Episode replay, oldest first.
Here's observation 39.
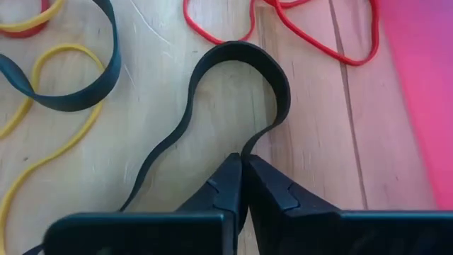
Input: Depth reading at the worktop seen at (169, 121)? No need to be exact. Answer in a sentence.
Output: The worktop seen at (169, 121) sits about 107 mm away.
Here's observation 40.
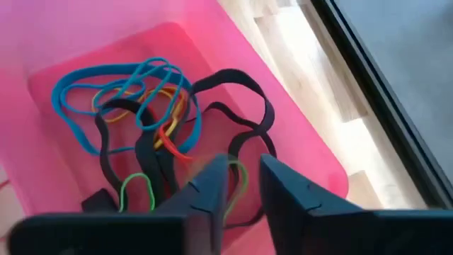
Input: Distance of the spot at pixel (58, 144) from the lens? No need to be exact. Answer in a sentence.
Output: That's 204 mm.
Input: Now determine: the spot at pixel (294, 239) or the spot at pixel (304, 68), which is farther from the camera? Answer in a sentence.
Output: The spot at pixel (304, 68) is more distant.
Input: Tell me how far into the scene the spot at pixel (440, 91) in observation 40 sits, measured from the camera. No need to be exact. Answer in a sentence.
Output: That's 1227 mm.
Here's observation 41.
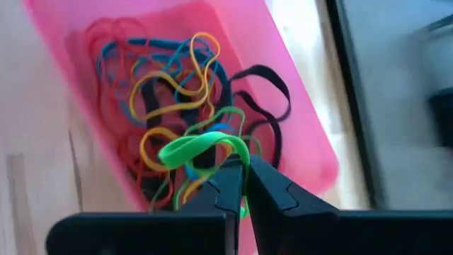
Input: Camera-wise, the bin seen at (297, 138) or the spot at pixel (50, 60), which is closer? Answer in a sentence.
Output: The spot at pixel (50, 60) is the nearer one.
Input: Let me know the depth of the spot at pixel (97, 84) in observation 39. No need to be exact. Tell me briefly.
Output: 100 mm.
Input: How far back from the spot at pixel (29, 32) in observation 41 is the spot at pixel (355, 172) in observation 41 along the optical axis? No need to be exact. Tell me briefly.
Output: Just about 150 mm.
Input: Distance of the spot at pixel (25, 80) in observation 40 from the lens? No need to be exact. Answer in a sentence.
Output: It's roughly 214 mm from the lens.
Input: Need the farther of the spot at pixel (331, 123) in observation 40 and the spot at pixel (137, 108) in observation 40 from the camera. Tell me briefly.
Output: Farther: the spot at pixel (331, 123) in observation 40
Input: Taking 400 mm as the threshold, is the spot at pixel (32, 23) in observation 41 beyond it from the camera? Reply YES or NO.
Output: NO.
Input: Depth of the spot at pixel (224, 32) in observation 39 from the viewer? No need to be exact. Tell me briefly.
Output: Roughly 117 mm from the viewpoint.
